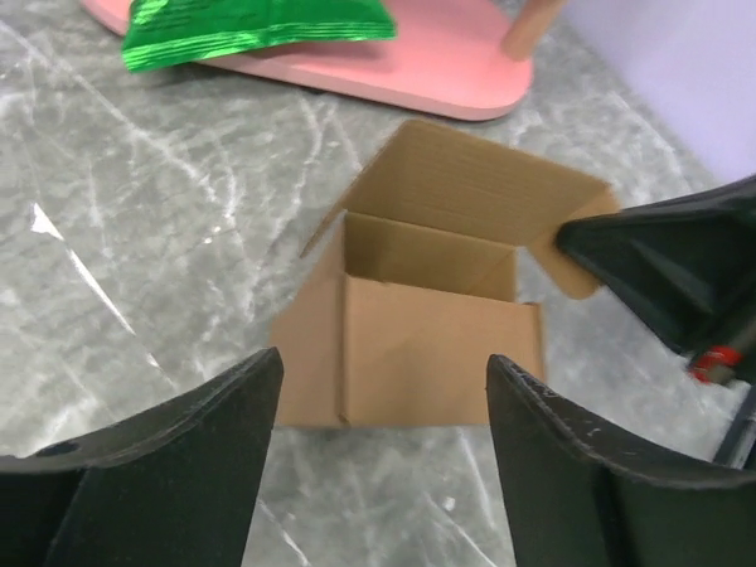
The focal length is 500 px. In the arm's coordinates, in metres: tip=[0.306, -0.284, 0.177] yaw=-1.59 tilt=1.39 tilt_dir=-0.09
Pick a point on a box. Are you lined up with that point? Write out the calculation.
Box: pixel (405, 308)
Spot straight below the gripper: (343, 405)
Error right in the image: about 0.023 m
Error up in the image: about 0.044 m
Image right, in the arm's axes = (cos(yaw), sin(yaw)) = (cos(-1.59), sin(-1.59)) = (-0.019, -1.000)
Image up, in the arm's axes = (-sin(yaw), cos(yaw)) = (1.000, -0.019)
Move = error right * image right + error up * image up = 0.023 * (-0.019, -1.000) + 0.044 * (1.000, -0.019) = (0.044, -0.024) m
New position = tip + move = (0.306, -0.284) + (0.044, -0.024) = (0.350, -0.308) m
Length of the move = sqrt(0.044^2 + (-0.024)^2) = 0.050 m
Lined up (within 0.02 m)? 0.050 >= 0.02, so no
